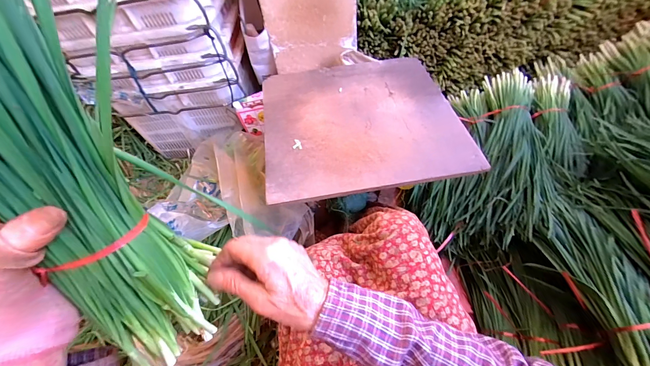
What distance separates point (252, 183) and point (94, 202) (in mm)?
505

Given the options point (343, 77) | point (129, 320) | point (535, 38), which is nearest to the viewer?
point (129, 320)

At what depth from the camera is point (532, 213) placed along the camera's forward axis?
0.65 metres

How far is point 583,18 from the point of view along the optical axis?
3.316 ft

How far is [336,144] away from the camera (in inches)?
24.11

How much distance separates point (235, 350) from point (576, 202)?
83.4cm

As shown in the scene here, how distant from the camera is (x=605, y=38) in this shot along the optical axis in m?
1.04

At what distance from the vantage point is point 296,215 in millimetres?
638

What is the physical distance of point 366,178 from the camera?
54.6 centimetres

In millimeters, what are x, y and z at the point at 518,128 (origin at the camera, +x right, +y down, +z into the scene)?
(527, -147, 764)

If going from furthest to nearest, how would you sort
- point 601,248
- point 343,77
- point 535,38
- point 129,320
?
point 535,38, point 343,77, point 601,248, point 129,320

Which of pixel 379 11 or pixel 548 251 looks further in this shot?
pixel 379 11

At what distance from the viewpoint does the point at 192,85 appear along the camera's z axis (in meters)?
0.86

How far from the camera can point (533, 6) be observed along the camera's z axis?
2.970 feet

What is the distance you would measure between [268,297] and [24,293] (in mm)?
171

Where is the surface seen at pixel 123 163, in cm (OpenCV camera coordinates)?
(-77.8, -7.5, 108.7)

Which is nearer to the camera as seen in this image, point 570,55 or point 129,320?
point 129,320

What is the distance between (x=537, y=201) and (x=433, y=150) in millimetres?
300

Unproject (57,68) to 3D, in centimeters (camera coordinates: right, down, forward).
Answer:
(-16.6, -7.1, 17.5)

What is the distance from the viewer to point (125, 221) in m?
0.22

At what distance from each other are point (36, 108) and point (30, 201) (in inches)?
2.31

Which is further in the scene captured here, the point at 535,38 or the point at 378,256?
the point at 535,38

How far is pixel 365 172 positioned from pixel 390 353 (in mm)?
353
